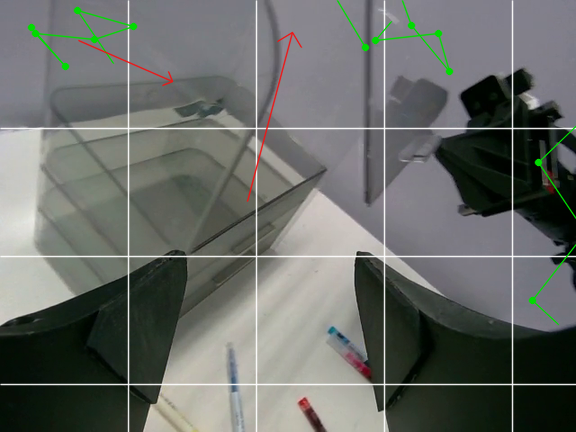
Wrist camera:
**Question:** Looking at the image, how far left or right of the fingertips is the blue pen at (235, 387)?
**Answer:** Left 4.1cm

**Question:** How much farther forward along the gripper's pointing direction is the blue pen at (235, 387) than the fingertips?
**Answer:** 1.1cm

